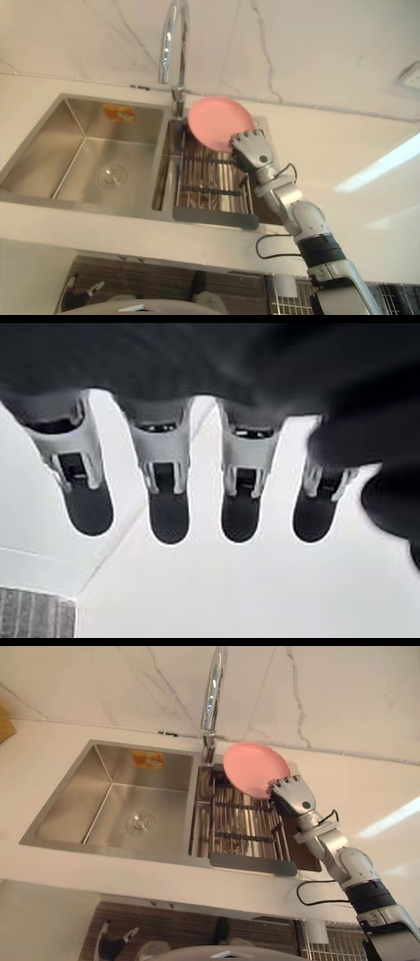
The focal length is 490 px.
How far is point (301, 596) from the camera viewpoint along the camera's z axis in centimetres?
27.9

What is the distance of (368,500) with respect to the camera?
75 mm

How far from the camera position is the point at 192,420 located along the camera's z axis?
1.437 ft

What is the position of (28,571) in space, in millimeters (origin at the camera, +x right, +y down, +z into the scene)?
(-230, 118, 649)

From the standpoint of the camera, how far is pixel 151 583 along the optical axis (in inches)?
18.79

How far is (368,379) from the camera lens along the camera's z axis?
2.26 inches

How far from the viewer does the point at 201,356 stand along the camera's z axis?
73 mm

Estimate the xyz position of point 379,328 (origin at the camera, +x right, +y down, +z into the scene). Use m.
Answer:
(0.018, -0.016, 0.053)

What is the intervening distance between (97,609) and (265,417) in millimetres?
546

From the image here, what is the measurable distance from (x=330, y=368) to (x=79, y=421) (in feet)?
0.254

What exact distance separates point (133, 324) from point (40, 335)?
1.5cm

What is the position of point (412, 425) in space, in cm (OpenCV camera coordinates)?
(2.4, -0.6, 5.7)

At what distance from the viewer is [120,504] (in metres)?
0.539

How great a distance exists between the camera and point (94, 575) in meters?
0.656

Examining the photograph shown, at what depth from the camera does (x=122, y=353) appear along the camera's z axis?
0.250ft
